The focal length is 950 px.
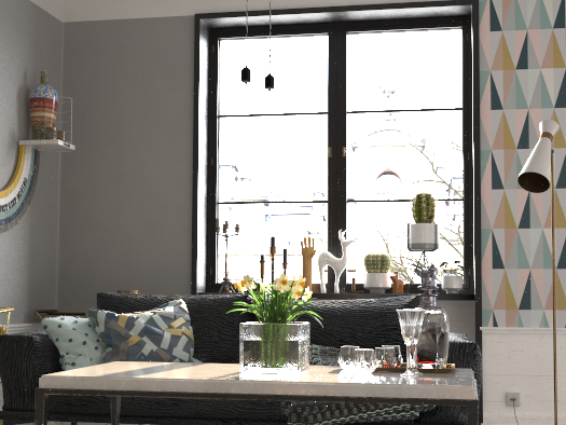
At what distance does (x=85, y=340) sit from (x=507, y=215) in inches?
105

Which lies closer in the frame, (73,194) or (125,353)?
(125,353)

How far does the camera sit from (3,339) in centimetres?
462

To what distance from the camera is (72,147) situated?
19.6 feet

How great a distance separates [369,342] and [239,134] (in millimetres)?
33812

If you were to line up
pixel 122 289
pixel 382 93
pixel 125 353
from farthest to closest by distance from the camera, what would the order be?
pixel 382 93, pixel 122 289, pixel 125 353

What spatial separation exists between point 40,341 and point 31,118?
1.78m

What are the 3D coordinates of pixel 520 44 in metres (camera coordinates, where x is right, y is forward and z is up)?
(1.46, 5.91, 1.03)

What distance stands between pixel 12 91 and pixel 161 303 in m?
1.71

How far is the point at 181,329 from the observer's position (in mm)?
4838

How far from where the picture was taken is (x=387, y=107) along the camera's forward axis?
37274 millimetres

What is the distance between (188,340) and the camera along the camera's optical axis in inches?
191

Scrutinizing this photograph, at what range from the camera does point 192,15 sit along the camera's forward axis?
6328mm

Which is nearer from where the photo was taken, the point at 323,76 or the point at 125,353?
the point at 125,353

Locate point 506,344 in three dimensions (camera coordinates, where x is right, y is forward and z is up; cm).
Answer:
(135, 577, -80)

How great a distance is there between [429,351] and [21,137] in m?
3.37

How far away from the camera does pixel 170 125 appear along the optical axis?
6290 millimetres

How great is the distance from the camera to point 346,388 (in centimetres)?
300

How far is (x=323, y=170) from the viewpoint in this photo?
37.6 metres

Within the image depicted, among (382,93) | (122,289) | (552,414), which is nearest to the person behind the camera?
(552,414)

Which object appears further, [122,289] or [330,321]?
[122,289]

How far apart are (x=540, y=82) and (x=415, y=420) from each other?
2.51 m

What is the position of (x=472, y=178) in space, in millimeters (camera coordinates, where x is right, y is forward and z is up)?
(1209, 6088, 216)
